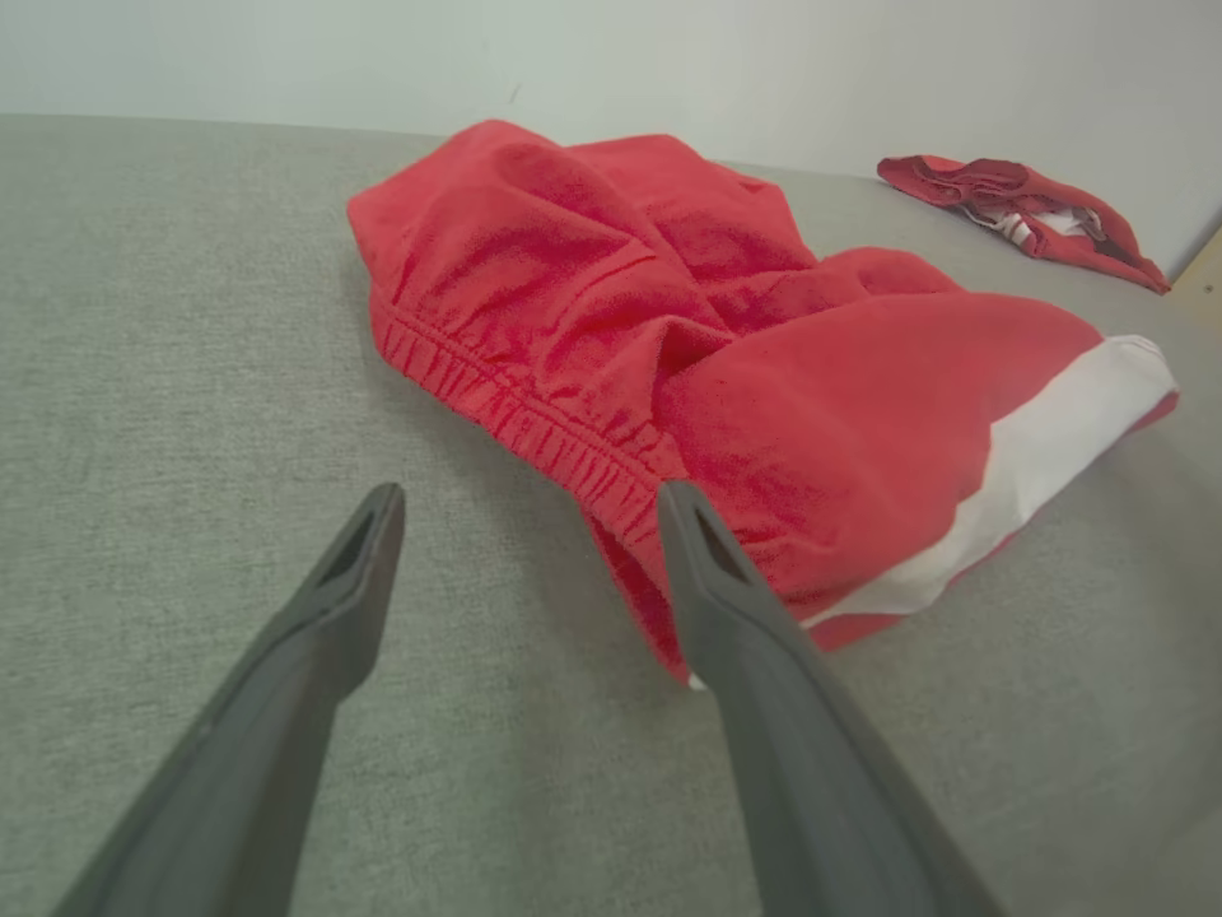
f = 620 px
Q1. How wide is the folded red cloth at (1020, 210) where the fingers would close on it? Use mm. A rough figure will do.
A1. 52

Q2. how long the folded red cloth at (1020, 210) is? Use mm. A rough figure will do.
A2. 225

